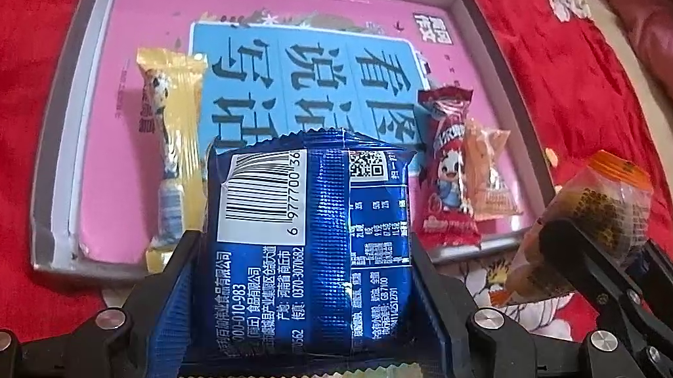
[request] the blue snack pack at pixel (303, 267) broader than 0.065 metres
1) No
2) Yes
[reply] 1)
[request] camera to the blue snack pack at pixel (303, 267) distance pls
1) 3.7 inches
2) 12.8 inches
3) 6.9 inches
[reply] 1)
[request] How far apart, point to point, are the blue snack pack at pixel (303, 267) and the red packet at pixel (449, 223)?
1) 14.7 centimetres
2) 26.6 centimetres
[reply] 1)
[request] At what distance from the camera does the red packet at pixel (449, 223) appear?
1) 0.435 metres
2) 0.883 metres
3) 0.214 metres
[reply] 3)
